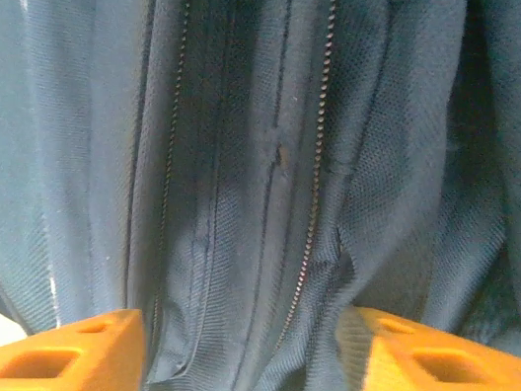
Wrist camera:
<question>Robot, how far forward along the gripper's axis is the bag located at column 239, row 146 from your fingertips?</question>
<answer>~21 millimeters</answer>
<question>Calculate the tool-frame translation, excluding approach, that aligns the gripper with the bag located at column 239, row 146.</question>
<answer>left 2 millimeters / up 38 millimeters</answer>
